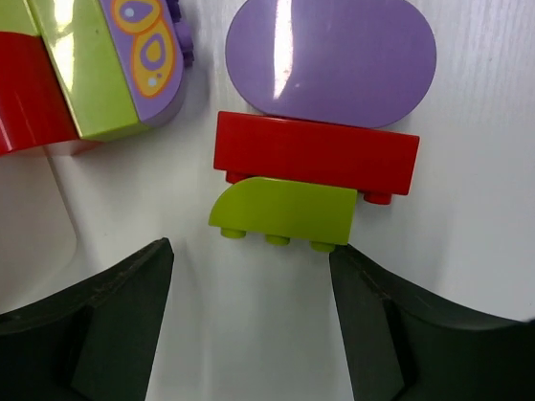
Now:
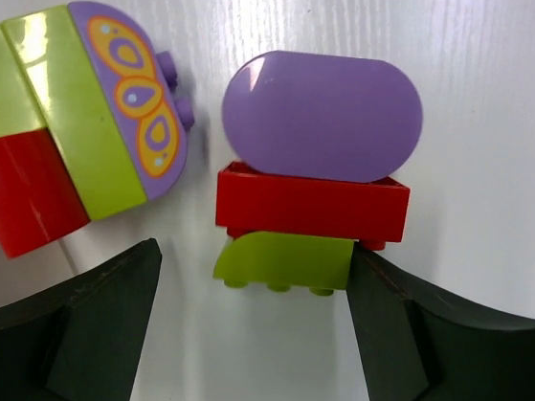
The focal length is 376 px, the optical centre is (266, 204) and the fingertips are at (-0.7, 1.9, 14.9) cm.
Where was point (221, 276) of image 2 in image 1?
[218, 224]
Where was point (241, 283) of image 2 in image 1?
[239, 233]
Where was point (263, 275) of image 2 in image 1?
[261, 224]
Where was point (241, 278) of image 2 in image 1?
[238, 226]
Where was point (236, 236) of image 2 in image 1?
[235, 182]
